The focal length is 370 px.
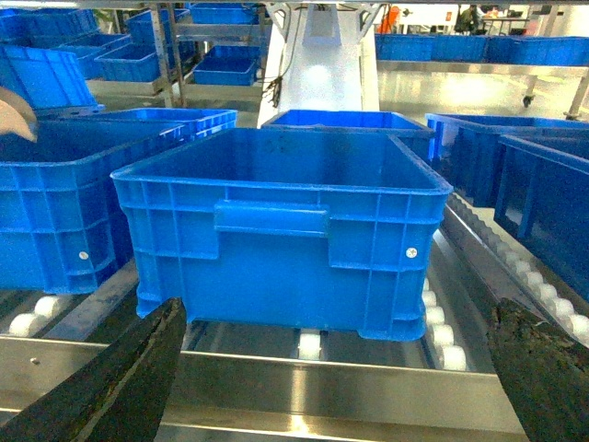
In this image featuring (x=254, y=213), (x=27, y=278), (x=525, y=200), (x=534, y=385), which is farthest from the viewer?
(x=525, y=200)

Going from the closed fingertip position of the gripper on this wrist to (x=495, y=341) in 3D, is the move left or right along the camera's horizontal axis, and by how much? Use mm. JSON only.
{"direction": "right", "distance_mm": 42}

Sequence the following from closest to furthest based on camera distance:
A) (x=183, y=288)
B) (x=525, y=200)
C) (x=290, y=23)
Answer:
(x=183, y=288), (x=525, y=200), (x=290, y=23)

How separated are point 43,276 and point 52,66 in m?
0.858

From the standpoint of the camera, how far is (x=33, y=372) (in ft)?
1.170

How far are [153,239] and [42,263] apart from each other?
174 mm

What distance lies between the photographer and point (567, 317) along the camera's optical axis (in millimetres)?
449

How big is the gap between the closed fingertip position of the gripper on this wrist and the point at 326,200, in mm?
230

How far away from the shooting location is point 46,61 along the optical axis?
3.292 feet

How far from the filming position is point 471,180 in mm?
809

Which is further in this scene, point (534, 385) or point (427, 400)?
point (427, 400)

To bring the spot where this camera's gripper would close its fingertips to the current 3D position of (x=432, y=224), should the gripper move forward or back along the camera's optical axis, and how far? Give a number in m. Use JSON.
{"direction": "forward", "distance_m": 0.227}

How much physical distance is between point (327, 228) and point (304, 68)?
1.230 m

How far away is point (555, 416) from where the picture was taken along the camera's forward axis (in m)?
0.077

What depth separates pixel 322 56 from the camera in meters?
1.371

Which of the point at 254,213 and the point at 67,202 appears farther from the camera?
the point at 67,202

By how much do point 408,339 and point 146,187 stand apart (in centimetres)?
29.4

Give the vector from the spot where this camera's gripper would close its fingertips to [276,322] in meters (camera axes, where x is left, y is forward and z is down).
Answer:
(0.033, 0.288, 0.076)

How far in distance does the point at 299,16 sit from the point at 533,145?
1.053m

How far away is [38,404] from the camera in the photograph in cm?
6.4

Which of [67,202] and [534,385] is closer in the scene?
[534,385]

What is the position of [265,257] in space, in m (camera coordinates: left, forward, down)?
(0.032, 0.357, 0.027)

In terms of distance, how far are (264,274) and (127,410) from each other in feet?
0.963

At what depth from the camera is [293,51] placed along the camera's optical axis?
1.388 m

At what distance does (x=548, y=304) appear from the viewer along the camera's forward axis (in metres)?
0.484

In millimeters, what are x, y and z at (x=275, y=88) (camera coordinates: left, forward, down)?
(91, 1442, -549)

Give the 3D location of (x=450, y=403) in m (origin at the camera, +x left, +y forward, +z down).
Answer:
(-0.134, 0.325, 0.155)
